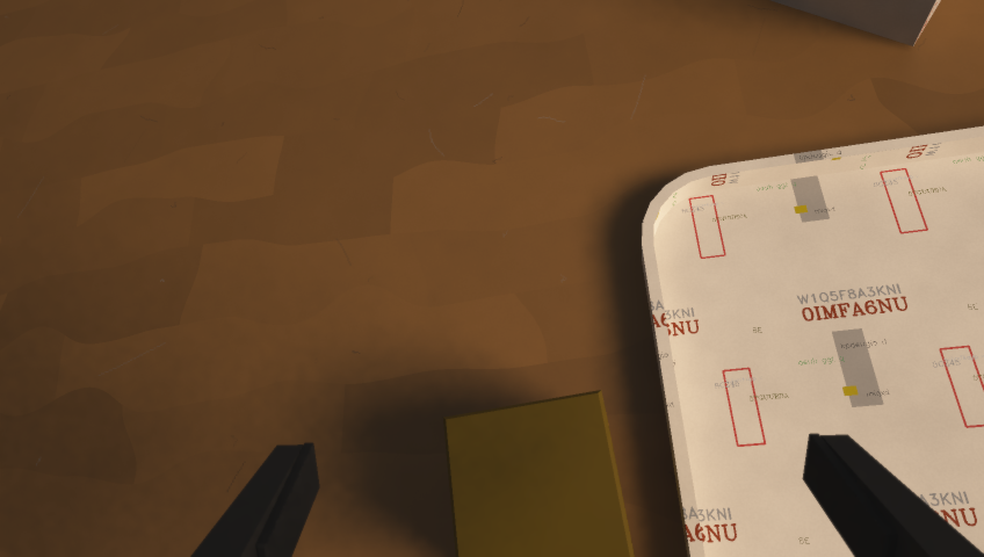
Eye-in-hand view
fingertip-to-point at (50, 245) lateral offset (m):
left by 0.259
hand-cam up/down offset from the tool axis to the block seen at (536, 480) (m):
down by 0.048
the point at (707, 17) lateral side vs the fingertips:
right
